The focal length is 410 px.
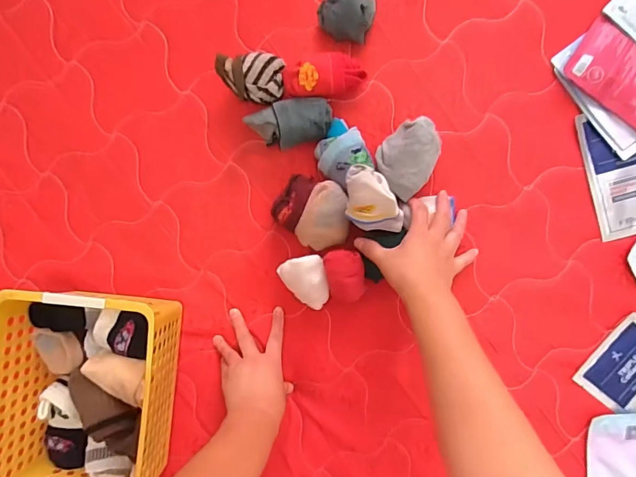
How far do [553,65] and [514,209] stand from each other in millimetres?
188

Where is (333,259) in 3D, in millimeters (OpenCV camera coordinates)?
(20, 26, 501)

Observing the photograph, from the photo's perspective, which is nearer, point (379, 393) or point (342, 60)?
point (342, 60)

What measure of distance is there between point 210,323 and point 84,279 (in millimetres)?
181

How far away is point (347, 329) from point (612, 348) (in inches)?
13.78

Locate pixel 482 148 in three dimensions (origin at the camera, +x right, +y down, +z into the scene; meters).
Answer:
(0.218, -0.118, 0.535)

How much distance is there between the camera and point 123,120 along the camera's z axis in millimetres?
561

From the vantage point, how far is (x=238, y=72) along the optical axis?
0.498 m

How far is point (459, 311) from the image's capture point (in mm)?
405

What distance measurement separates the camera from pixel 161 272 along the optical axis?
0.570 meters

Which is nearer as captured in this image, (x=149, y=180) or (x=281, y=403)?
(x=281, y=403)

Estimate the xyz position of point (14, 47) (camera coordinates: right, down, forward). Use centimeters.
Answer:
(-40.0, -25.1, 56.5)

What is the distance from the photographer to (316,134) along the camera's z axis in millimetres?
521

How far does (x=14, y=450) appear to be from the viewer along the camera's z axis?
1.645ft

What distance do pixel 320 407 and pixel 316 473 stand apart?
0.091 meters

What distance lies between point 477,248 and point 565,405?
238mm

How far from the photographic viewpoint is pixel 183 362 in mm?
577

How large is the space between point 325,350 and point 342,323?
45mm

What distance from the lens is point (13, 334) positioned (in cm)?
48.2

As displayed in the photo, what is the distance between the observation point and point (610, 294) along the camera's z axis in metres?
0.520

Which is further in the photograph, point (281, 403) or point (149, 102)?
point (149, 102)
